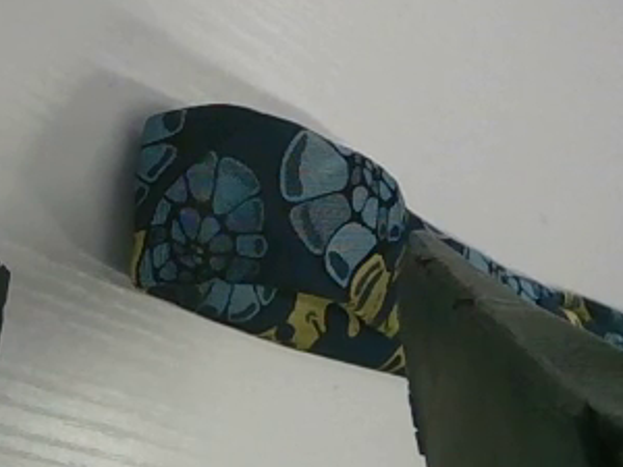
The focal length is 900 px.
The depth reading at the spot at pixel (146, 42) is 0.180 m.
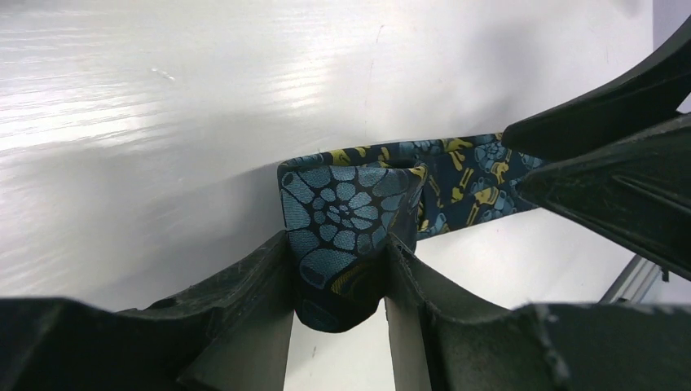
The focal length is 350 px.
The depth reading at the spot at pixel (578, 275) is 0.408 m.
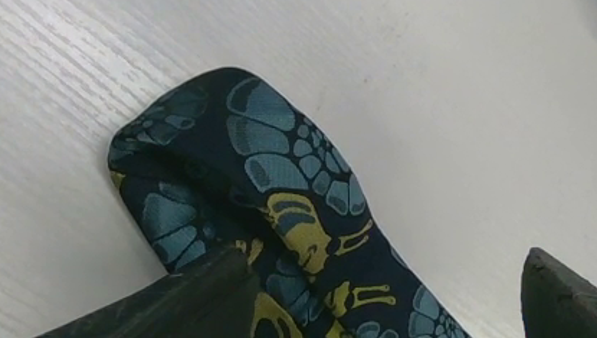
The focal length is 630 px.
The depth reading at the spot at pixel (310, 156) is 0.209 m.
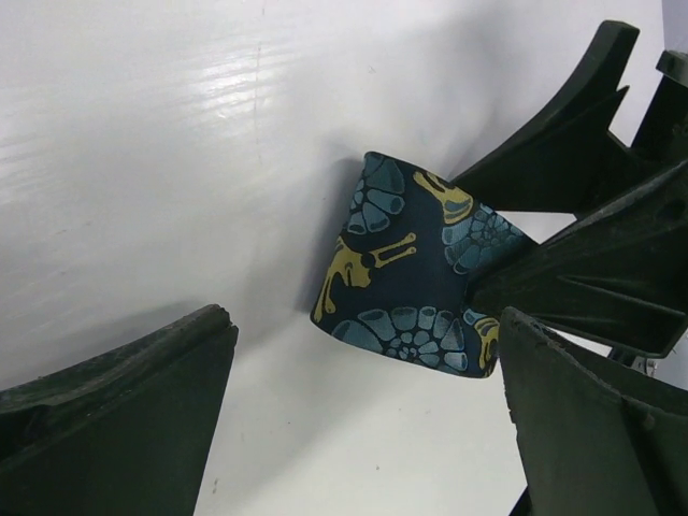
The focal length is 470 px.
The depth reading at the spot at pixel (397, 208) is 0.184 m.
